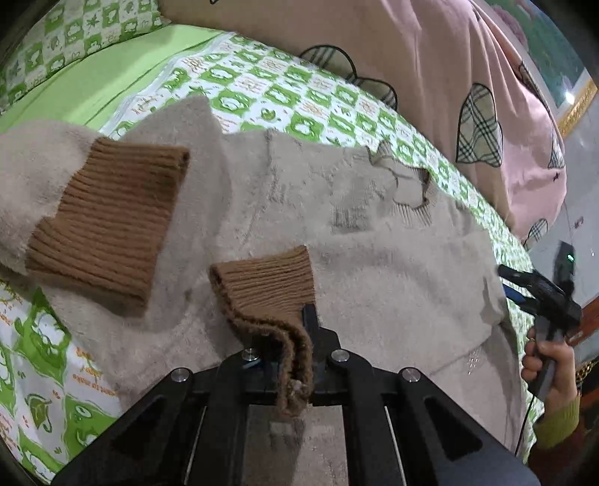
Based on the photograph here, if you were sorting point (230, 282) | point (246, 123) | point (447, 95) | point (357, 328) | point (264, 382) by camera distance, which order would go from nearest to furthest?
point (264, 382)
point (230, 282)
point (357, 328)
point (246, 123)
point (447, 95)

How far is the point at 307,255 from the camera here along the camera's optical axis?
0.474 ft

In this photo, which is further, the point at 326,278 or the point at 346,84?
the point at 346,84

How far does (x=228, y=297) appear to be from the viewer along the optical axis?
108mm

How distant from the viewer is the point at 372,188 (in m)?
0.207

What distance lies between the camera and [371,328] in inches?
6.05

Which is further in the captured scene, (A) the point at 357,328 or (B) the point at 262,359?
(A) the point at 357,328

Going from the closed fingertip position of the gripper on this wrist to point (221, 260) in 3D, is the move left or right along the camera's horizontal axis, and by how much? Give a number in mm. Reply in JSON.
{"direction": "left", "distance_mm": 42}

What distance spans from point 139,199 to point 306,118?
0.716 ft

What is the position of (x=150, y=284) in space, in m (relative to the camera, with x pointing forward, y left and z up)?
(0.087, 0.064, -0.015)

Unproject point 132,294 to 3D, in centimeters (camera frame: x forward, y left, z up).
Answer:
(8.0, 7.0, -1.9)

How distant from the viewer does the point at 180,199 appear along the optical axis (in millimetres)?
107

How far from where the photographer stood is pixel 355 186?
200mm

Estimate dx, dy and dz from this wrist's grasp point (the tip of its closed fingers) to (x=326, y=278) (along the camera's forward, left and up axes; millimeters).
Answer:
(24, -21, 16)

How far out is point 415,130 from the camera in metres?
0.362

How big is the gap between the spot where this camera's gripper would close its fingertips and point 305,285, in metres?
0.016

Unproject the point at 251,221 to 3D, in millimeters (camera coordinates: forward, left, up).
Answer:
(149, 28, 19)

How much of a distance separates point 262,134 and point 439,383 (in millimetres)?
279

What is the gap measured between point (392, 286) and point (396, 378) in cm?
11.7

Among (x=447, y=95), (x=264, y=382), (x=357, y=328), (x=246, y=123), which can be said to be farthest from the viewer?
(x=447, y=95)

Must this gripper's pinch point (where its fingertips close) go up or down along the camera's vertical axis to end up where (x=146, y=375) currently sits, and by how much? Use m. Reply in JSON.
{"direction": "down", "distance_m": 0.025}

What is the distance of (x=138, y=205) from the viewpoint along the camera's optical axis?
8.8 cm

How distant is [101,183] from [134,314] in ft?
0.221

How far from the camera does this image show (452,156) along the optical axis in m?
0.404

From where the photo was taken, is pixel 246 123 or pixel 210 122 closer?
pixel 210 122

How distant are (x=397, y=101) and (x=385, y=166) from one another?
9.58 inches

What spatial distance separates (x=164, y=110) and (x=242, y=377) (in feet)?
0.473
